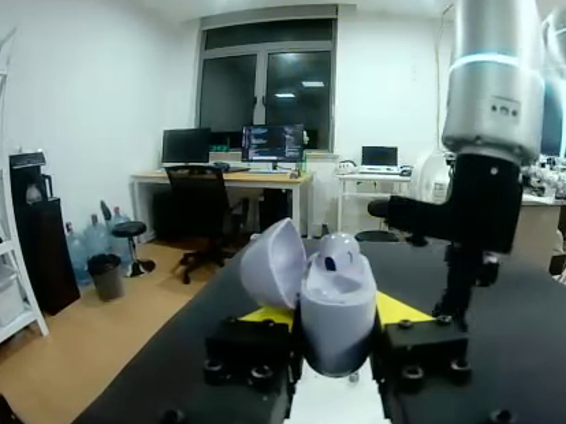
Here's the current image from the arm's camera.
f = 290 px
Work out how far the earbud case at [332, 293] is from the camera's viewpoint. ~0.087 metres.
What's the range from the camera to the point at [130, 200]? ~2.561 metres.
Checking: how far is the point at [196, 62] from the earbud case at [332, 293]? ~3.697 metres.
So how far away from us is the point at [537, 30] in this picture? ~0.139 metres.
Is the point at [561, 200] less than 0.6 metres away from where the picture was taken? No.
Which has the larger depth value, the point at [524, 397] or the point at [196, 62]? The point at [196, 62].
